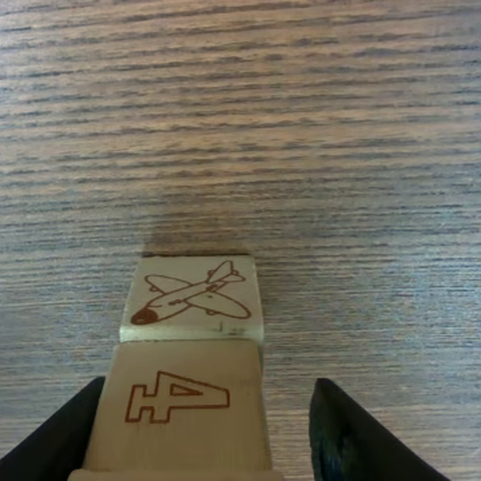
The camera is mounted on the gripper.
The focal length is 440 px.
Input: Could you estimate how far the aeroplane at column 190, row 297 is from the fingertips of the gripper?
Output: 0.023 m
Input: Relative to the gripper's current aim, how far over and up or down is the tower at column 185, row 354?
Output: left 0.005 m / up 0.015 m
